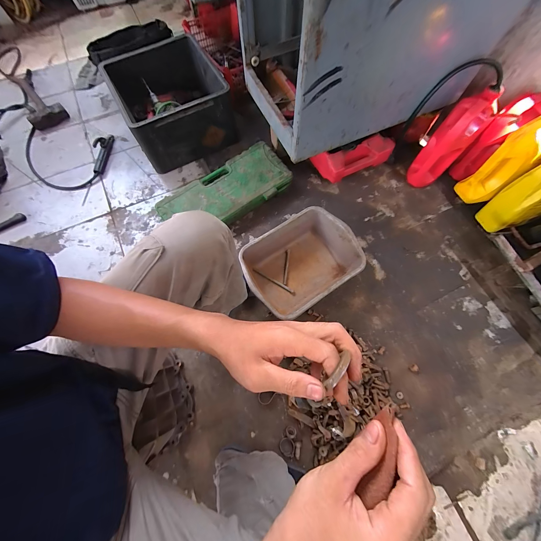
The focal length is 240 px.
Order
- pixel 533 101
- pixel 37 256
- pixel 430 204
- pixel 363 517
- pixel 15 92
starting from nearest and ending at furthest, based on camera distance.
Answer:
pixel 363 517 < pixel 37 256 < pixel 533 101 < pixel 430 204 < pixel 15 92

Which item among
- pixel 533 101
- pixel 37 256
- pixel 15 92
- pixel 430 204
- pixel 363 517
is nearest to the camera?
pixel 363 517

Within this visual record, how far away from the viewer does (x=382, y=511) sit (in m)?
0.164

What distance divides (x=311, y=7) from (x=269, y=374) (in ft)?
1.943

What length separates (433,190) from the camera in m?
0.921

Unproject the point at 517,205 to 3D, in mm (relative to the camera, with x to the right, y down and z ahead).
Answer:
(758, -198, 727)

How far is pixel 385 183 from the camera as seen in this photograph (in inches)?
37.21

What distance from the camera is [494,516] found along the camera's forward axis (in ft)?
2.002

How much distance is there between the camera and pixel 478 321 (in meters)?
0.761

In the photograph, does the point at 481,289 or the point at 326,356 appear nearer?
the point at 326,356

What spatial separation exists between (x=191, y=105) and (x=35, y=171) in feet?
2.320

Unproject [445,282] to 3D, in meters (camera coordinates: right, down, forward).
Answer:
(0.596, 0.041, 0.807)

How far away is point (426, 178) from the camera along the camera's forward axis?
89.9 cm

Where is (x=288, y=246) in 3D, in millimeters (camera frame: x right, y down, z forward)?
(63, -86, 845)

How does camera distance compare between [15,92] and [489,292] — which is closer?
[489,292]

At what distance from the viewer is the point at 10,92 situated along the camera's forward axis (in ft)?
3.546

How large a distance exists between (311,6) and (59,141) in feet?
3.730

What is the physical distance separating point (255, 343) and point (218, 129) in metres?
0.970

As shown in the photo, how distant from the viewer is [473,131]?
71.4 cm

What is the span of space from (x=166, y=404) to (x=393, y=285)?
76.4cm

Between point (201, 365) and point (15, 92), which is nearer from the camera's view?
point (201, 365)

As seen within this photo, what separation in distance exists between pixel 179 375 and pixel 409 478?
65.0cm

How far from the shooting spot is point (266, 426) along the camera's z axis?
66.3 cm
